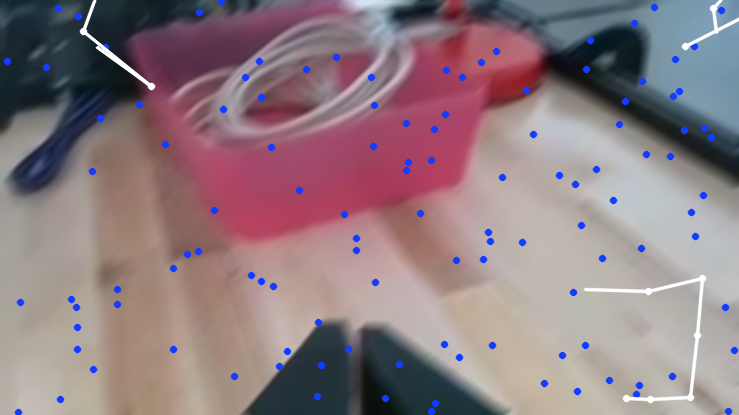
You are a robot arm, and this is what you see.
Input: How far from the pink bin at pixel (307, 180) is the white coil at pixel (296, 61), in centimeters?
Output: 16.5
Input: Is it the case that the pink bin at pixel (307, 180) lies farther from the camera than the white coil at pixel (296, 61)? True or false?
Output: False
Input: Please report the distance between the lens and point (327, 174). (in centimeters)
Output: 42.5
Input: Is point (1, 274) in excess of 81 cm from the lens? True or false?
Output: False
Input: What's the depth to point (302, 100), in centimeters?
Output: 57.9
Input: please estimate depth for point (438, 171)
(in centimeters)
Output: 46.5
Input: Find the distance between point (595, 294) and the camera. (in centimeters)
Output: 37.9
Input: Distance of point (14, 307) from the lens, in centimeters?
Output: 37.4
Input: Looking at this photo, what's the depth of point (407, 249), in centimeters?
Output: 41.8
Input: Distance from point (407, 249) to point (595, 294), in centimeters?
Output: 10.2
